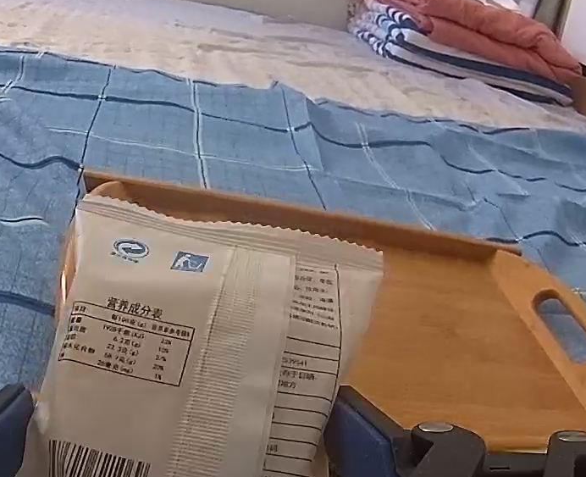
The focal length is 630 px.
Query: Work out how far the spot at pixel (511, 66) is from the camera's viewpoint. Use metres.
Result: 1.508 metres.
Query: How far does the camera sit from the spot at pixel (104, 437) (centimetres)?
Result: 12.9 centimetres.
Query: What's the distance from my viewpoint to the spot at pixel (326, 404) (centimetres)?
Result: 14.0 centimetres.
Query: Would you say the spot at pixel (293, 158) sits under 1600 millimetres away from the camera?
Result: Yep.
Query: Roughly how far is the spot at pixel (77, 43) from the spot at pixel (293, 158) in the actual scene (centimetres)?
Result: 49.4 centimetres.
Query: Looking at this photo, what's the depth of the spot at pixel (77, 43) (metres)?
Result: 0.932 metres.
